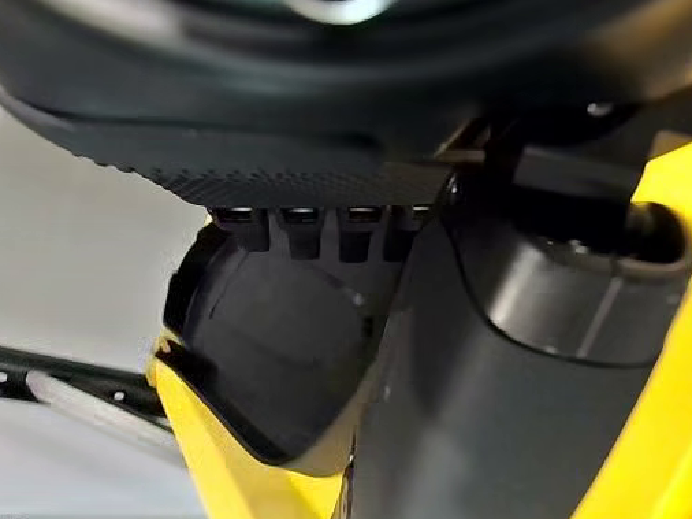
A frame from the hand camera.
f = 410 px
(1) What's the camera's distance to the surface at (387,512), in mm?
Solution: That's 77 mm.
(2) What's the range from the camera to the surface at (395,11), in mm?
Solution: That's 46 mm.
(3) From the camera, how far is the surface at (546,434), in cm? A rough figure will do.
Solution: The camera is 6 cm from the surface at (546,434).
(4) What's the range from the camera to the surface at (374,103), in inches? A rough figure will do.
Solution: It's 2 in away.
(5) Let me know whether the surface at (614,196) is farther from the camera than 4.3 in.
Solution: no
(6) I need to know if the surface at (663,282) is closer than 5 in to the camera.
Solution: yes
